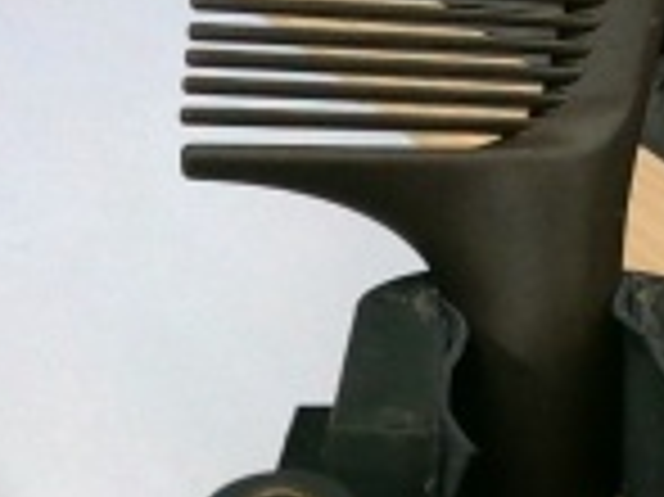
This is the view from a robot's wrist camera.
Q: what is distance of the comb at column 490, row 51 to the camera
A) 55 millimetres
B) 98 millimetres
C) 310 millimetres
D) 175 millimetres
A: B)
Q: What is the distance between the camera and the surface at column 377, row 51?
A) 209 millimetres
B) 47 millimetres
C) 99 millimetres
D) 440 millimetres
A: C)
Q: Tell me if the surface at column 264, row 255 is nearer to the camera than 200 millimetres.
A) No
B) Yes
A: A)
